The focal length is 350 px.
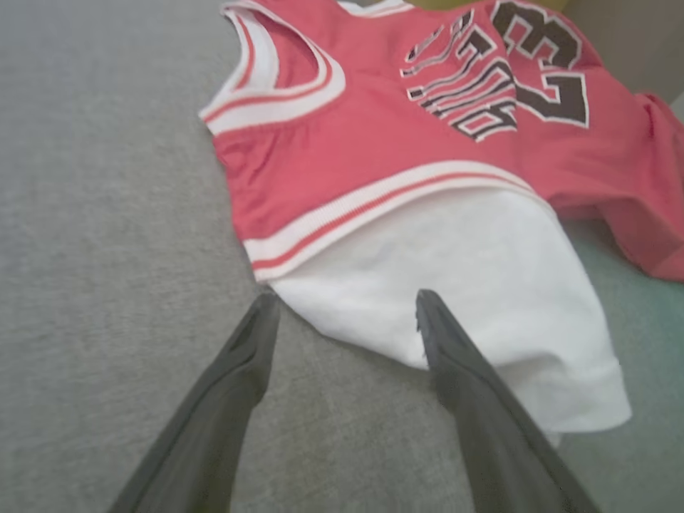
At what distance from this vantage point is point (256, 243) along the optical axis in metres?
0.13

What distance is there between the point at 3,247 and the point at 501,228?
0.549ft

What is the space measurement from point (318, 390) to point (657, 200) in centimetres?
24.0

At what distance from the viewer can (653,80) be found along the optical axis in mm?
607

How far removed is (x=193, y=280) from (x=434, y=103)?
0.17m

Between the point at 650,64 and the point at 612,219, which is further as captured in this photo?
the point at 650,64

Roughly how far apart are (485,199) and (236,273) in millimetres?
95

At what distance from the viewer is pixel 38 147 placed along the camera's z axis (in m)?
0.14

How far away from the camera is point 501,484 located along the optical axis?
57 mm

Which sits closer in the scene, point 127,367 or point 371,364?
point 127,367

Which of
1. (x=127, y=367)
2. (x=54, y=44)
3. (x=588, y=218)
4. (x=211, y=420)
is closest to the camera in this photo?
(x=211, y=420)

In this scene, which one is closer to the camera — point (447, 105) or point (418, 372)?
point (418, 372)

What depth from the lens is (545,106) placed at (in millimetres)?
224

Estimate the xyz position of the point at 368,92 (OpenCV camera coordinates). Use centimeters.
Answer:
(1.5, -9.0, 19.4)

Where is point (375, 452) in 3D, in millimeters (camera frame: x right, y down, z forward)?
(11, 66, 114)

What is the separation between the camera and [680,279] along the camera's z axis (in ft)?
0.72

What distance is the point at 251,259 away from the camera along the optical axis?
12.8 cm

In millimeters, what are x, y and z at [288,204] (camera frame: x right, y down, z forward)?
(-20, -20, 136)

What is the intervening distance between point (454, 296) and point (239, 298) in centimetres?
7.6

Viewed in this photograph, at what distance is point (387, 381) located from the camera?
5.00 inches

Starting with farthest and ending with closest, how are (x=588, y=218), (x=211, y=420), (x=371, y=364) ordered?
(x=588, y=218) → (x=371, y=364) → (x=211, y=420)

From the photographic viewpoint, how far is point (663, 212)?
207mm

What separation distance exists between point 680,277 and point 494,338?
20.3cm
